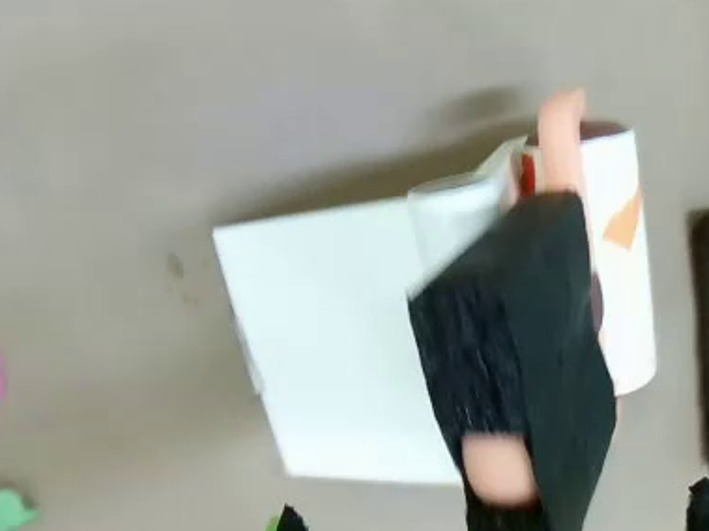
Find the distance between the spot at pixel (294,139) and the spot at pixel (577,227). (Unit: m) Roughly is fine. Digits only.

0.12

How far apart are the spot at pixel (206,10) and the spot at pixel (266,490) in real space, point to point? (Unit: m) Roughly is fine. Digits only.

0.19

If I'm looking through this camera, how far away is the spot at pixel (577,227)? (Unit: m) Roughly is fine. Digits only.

0.18

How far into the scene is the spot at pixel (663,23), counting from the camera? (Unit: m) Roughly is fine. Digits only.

0.30

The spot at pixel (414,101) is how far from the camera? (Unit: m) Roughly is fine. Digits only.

0.26

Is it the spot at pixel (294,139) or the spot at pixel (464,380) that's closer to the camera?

spot at pixel (464,380)

